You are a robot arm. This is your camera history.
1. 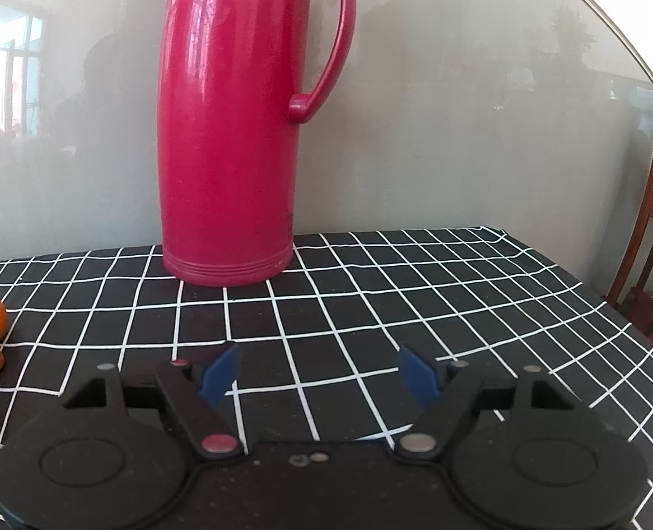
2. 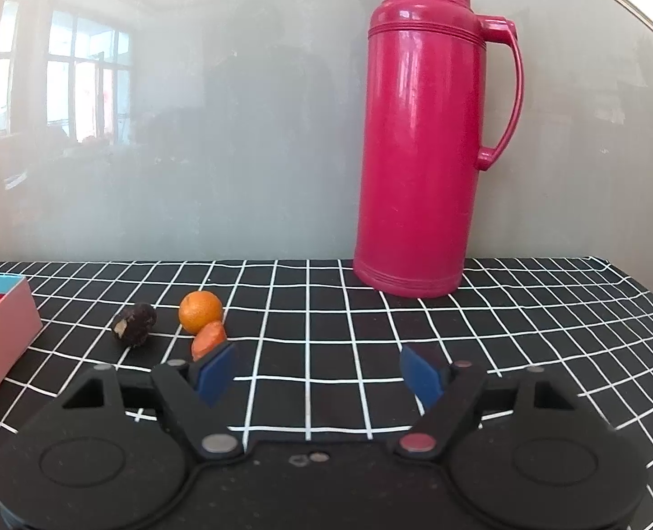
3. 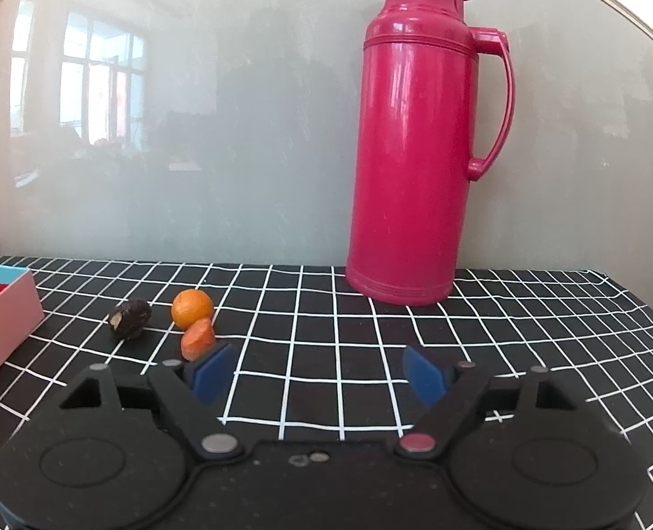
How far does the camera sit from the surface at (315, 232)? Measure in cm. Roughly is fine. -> Roughly 45 centimetres.
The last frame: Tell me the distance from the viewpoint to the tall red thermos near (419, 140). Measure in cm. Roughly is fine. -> Roughly 30 centimetres from the viewpoint.
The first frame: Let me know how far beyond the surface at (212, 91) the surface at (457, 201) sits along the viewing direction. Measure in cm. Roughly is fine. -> By about 26 centimetres.
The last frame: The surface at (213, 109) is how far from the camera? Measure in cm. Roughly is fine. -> Somewhere near 38 centimetres.
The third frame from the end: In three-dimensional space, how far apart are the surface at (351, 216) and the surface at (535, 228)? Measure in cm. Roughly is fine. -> My estimate is 41 centimetres.
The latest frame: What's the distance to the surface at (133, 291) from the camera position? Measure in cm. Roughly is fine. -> Roughly 34 centimetres.
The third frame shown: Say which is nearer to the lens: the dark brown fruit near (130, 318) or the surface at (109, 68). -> That's the dark brown fruit near (130, 318).
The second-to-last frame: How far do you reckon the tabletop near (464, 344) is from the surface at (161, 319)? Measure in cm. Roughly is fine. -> It comes to 28 centimetres.
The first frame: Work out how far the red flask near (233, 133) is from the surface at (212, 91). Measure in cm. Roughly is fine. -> It comes to 4 centimetres.
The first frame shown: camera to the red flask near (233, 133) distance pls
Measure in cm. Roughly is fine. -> It's about 24 centimetres away.
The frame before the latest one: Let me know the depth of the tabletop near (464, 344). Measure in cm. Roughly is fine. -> The camera is 28 centimetres from the tabletop near (464, 344).
